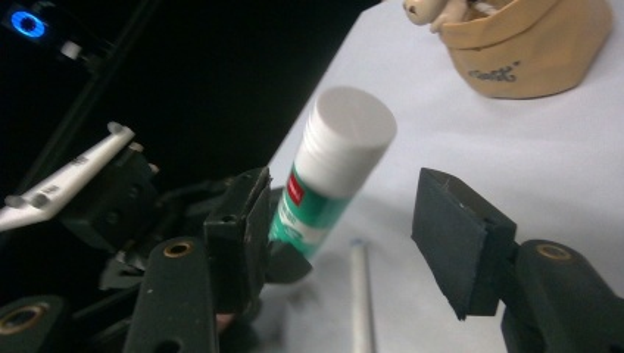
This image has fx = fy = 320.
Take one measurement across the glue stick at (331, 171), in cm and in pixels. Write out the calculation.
True size ~ 2.2 cm
Edge pixels: (297, 154), (360, 186)
Size in the image = sqrt((360 - 297)**2 + (186 - 154)**2) = 71 px
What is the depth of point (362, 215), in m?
0.29
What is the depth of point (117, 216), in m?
0.17
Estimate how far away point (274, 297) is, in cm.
33.2
